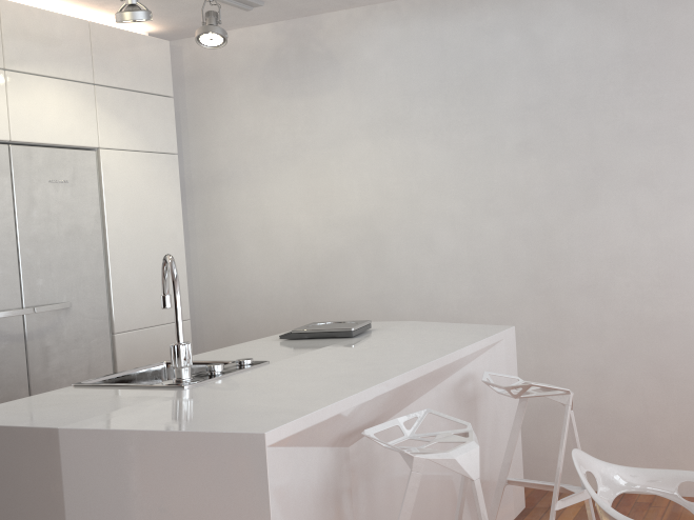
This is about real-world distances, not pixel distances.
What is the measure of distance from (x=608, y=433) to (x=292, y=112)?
2.36 m

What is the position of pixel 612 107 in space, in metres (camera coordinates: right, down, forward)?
(1.24, -0.71, 4.37)

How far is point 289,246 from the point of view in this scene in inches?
204

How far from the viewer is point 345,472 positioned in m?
2.82

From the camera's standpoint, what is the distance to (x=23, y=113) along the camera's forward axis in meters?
4.16

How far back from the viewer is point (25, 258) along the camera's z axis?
4.15 metres

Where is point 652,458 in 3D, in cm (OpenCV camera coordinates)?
(144, 94, 437)

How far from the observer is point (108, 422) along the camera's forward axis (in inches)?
92.4

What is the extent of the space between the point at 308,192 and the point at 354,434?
2462 millimetres

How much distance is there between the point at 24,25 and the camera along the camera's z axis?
4.20m

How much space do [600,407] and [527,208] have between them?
103cm

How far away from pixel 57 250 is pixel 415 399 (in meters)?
1.98

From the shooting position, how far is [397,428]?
3133 millimetres

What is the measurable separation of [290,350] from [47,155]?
160 centimetres

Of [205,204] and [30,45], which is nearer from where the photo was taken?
[30,45]

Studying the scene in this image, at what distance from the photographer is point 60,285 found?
14.2ft

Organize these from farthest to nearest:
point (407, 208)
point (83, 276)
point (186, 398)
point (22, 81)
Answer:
point (407, 208)
point (83, 276)
point (22, 81)
point (186, 398)

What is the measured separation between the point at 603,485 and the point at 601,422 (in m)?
1.99

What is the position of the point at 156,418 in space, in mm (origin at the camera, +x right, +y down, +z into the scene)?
(-487, 405, 2388)

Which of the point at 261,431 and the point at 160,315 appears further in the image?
the point at 160,315

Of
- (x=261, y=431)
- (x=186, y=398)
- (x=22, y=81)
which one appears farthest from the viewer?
(x=22, y=81)

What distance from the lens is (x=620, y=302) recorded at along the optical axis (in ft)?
14.4

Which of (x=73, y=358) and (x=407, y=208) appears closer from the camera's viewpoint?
(x=73, y=358)
